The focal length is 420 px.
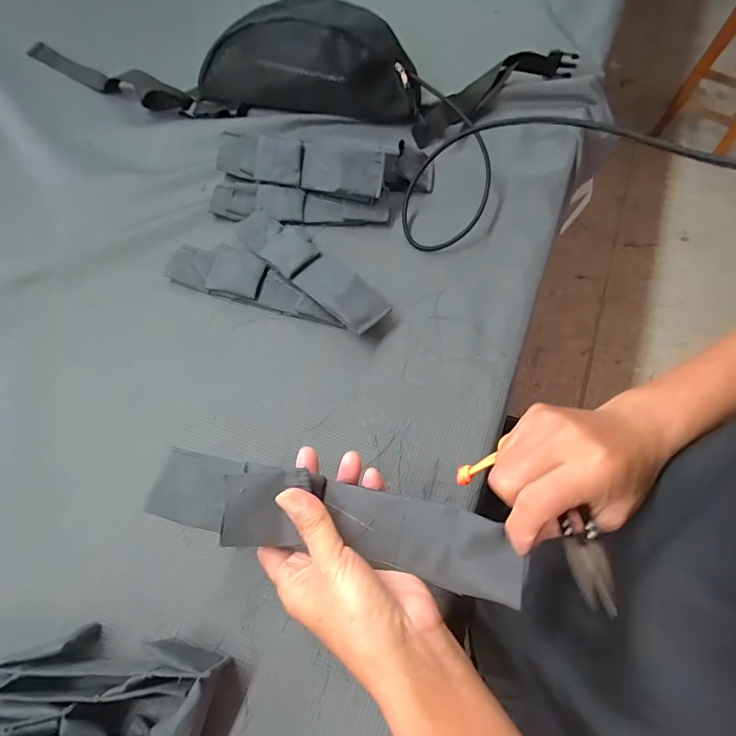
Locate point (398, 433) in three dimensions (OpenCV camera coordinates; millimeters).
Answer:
(28, 61, 384)

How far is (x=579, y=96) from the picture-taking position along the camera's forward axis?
0.578m

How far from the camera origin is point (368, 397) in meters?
0.400

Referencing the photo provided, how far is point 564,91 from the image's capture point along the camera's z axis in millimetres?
580

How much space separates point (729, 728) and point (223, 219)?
54.4cm

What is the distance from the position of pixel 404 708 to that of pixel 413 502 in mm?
98

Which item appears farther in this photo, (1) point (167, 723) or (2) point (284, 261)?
(2) point (284, 261)

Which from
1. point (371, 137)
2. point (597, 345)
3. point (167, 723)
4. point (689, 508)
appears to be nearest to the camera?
point (689, 508)

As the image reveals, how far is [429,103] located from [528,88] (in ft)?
0.451

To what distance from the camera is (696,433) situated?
24.8cm

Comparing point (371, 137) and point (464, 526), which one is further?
point (371, 137)

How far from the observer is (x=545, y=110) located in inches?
22.83

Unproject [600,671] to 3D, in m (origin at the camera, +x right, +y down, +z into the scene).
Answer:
(0.125, 0.163, 0.217)

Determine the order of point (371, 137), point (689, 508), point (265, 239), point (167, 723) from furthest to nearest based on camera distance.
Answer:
1. point (371, 137)
2. point (265, 239)
3. point (167, 723)
4. point (689, 508)

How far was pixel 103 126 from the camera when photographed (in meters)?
0.603

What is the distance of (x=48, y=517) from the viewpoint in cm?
36.4

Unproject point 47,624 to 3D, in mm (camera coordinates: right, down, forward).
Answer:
(-241, 195, 323)

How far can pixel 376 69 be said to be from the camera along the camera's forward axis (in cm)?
52.1

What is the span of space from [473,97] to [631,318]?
1.122 metres

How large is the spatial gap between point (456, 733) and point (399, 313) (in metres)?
0.333

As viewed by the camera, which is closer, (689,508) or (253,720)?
(689,508)

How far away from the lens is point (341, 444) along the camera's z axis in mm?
389

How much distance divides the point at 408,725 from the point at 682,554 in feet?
0.503
